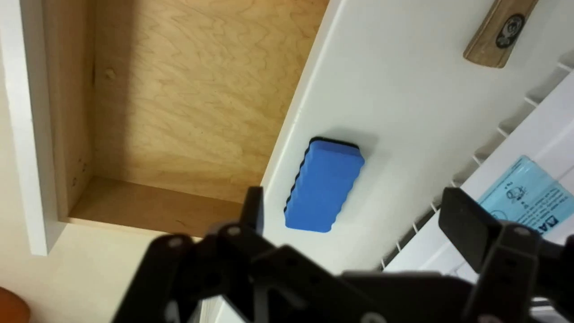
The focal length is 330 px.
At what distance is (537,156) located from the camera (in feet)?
0.901

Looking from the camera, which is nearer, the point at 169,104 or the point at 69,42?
the point at 69,42

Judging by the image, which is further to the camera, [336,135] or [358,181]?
[358,181]

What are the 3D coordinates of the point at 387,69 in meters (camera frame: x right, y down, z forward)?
(0.084, -0.080, 0.280)

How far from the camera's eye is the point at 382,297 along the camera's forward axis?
0.087 m

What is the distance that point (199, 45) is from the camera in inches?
16.40

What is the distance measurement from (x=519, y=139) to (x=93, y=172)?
1.801ft

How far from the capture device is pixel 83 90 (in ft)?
1.304

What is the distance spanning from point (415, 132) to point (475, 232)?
209 millimetres

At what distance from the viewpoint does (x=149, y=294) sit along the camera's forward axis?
0.085 metres

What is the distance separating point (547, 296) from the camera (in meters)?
0.116

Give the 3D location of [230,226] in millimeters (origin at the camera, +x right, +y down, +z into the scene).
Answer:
(-21, 22, 116)

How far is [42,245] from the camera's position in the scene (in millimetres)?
412

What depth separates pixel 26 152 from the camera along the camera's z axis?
329mm

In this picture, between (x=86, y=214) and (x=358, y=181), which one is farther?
(x=86, y=214)

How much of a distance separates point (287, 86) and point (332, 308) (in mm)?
417

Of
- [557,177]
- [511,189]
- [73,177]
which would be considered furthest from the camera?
[73,177]

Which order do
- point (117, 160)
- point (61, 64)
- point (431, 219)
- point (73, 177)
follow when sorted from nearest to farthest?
point (61, 64) < point (431, 219) < point (73, 177) < point (117, 160)

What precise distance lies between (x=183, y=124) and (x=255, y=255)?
1.365 ft

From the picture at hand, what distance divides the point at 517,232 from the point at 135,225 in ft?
1.535

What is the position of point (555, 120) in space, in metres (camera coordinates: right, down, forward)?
(0.218, -0.034, 0.269)

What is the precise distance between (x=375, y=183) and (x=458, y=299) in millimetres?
278

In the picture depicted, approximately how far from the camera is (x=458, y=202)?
0.142 meters
